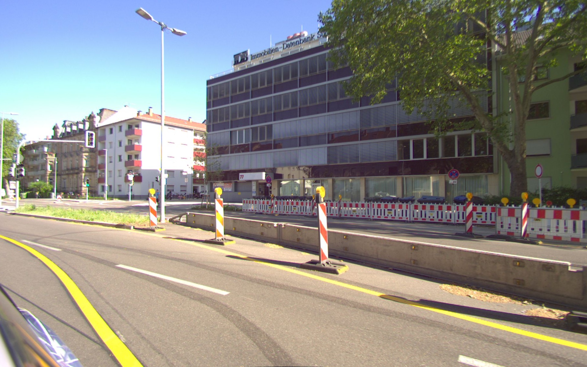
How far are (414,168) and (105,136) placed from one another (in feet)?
193

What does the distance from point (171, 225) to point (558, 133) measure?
26.6 m

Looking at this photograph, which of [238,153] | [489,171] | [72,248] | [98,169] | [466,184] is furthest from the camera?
[98,169]

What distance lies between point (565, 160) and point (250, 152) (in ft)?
97.8

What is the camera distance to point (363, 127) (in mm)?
29859

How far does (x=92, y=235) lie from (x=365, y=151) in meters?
24.4

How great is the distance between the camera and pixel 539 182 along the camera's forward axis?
22675mm

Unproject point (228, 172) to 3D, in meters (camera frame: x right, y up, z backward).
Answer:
(-7.96, 1.22, -40.42)

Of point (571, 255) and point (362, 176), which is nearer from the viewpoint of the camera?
point (571, 255)

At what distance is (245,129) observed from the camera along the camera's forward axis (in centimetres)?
3869

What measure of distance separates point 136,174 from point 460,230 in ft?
178

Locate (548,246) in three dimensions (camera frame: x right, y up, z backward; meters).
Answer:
(7.40, -1.77, -8.71)

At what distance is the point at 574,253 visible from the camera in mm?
6924

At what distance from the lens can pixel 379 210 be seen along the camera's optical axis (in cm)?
1761

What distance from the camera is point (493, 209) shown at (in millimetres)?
15065

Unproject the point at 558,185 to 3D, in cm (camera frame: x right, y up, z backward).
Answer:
(1945, -20, -2200)

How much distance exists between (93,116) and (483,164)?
232 ft

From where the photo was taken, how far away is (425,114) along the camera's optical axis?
21639mm

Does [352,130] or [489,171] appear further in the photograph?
[352,130]

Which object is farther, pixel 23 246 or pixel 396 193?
pixel 396 193

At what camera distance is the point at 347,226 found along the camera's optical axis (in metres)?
13.8

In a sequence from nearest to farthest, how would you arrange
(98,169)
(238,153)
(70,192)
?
(238,153)
(98,169)
(70,192)

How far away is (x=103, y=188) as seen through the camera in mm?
60644
